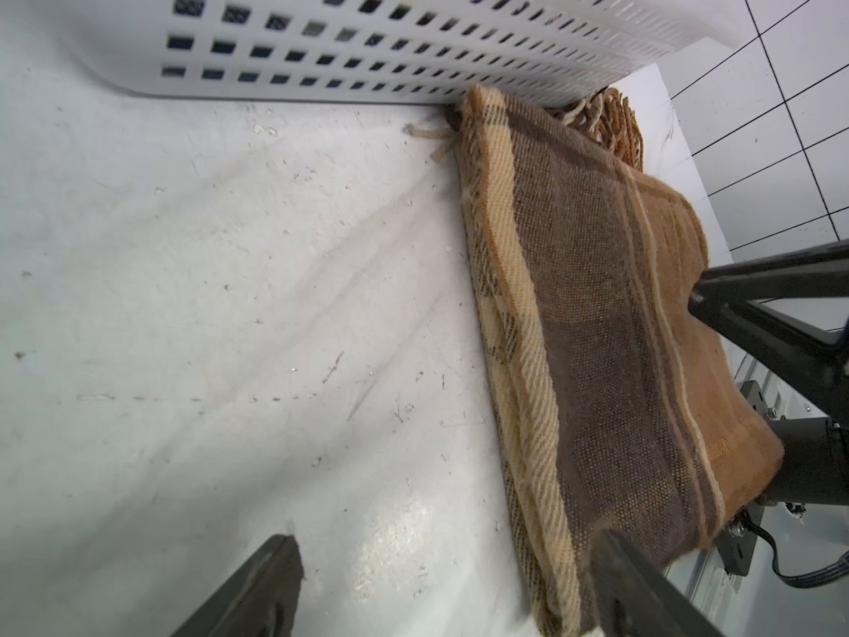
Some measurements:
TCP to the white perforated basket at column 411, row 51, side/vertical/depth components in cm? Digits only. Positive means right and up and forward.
(-0.5, +11.3, +10.8)
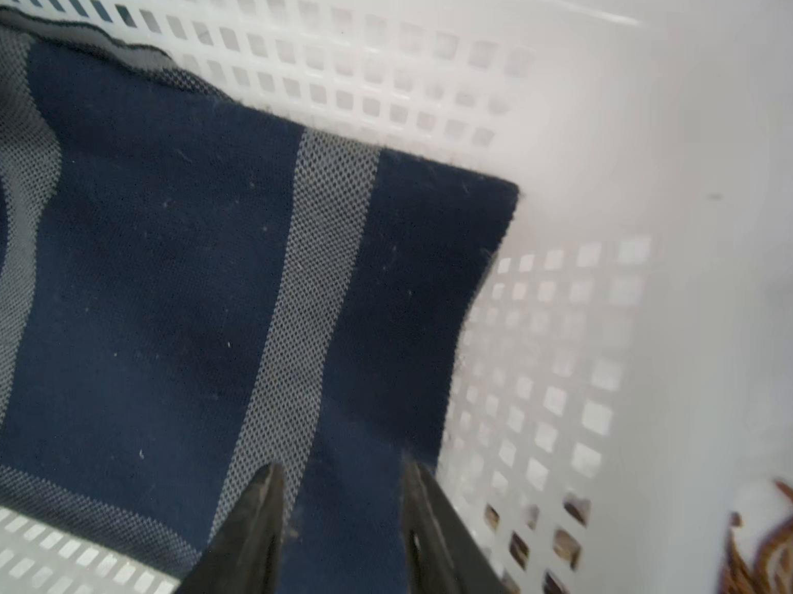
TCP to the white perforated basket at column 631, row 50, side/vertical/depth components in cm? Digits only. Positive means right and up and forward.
(+6.9, +9.8, +3.8)
